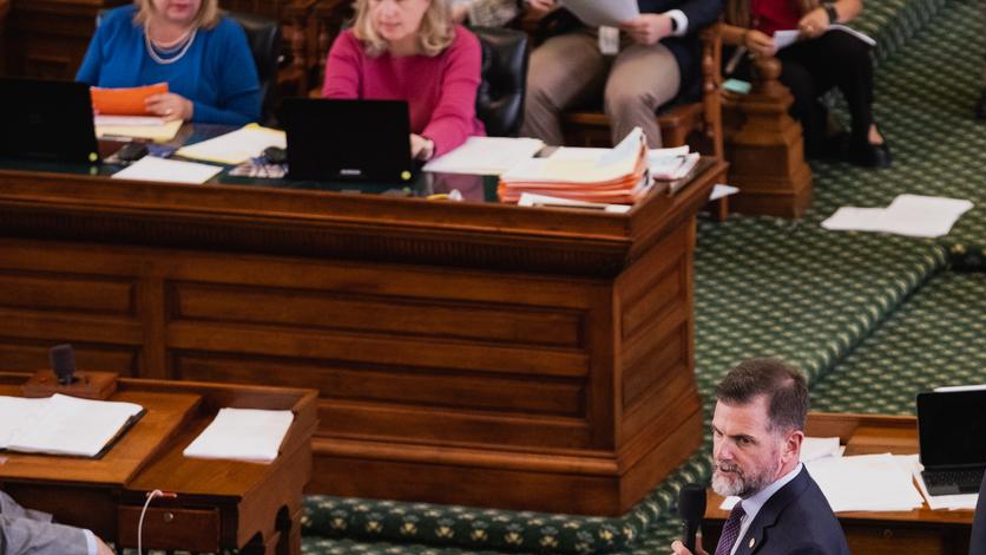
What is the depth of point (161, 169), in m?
14.586
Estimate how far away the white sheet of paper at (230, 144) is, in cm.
1517.2
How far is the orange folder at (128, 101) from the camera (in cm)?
1570.3
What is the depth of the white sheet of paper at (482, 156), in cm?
1503.1
